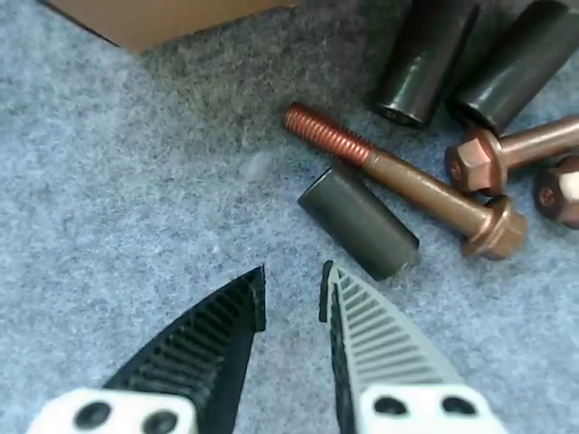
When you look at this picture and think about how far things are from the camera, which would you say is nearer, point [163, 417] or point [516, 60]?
point [163, 417]
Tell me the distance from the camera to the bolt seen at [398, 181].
5.2 inches
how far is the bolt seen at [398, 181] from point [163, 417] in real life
3.7 inches
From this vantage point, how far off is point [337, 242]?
5.4 inches
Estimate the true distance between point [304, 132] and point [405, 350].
3.0 inches
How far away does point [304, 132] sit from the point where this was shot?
5.3 inches
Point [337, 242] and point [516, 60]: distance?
3.0 inches
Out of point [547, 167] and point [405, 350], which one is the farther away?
point [547, 167]
